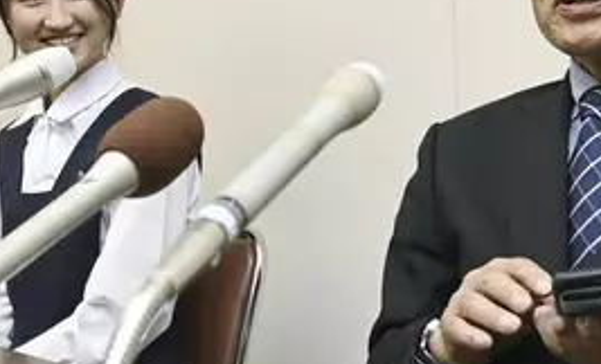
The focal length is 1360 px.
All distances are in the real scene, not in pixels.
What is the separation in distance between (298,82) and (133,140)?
1.64 m

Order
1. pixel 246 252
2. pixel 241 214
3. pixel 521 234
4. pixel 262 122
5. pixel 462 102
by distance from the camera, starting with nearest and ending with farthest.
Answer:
1. pixel 241 214
2. pixel 521 234
3. pixel 246 252
4. pixel 462 102
5. pixel 262 122

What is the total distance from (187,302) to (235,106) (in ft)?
2.58

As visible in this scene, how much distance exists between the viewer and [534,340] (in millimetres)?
1231

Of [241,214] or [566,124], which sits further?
[566,124]

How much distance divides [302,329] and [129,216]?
65 centimetres

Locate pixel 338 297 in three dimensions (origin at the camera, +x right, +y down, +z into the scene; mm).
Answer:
(62, 188, 2216)

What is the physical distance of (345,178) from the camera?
7.15 ft

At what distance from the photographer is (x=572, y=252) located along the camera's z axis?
127cm

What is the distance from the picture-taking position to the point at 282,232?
2317 mm

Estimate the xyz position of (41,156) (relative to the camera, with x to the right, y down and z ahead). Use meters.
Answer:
(-0.38, -0.04, 1.99)

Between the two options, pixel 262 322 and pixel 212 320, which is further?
pixel 262 322

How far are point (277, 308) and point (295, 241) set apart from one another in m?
0.14

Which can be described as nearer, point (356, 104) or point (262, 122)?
point (356, 104)

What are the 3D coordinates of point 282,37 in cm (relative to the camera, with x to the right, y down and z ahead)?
(-3, -24, 228)

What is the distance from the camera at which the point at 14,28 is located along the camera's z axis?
2.01 m

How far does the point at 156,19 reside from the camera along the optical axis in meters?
2.57

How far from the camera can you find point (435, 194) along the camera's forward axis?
1388mm

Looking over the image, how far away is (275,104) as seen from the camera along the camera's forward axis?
231 centimetres

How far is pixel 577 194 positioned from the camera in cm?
130

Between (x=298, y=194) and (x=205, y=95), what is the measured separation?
1.03ft

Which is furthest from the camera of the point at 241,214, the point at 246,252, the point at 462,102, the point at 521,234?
the point at 462,102

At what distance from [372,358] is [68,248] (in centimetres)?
65
